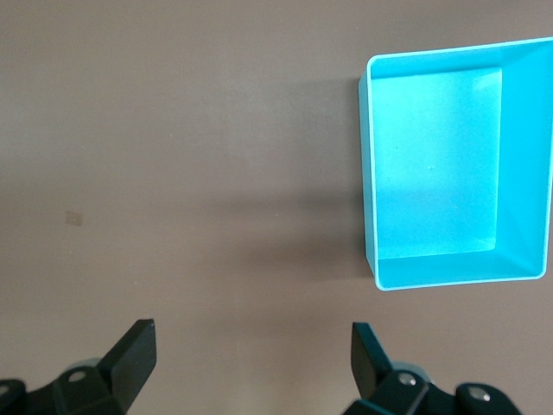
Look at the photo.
Prompt: So how far is the surface at (222,60) from the surface at (193,368)?
1) 36.1 cm
2) 23.9 cm
3) 54.4 cm
Response: 3

Prompt: Calculate the distance from the surface at (123,294) to the surface at (171,360).
1) 5.6 cm
2) 15.2 cm
3) 9.2 cm
Response: 2

Prompt: how far is the surface at (130,204) from the surface at (158,384) in real life
1) 34.7 cm
2) 73.8 cm
Response: 1

Prompt: how far away is the surface at (193,368) from the camera in this shot
1) 19.6 cm
2) 62.1 cm
3) 110.4 cm
4) 34.9 cm
Response: 2

Prompt: How far away does the surface at (222,60) sit from the point where this was shot?
1) 35.3 cm
2) 16.3 cm
3) 52.0 cm
4) 24.0 cm
Response: 3

Prompt: Is the surface at (123,294) out past 130 cm from the camera?
1) Yes
2) No
Response: 2

Prompt: What's the distance from my viewpoint to the surface at (292,322)?
1) 30.6 cm
2) 117.1 cm
3) 229.1 cm
4) 59.9 cm
Response: 4

Prompt: Work out how far the surface at (130,204) is from the camera's viewpoint.
1) 56.6 cm
2) 103.2 cm
Response: 1

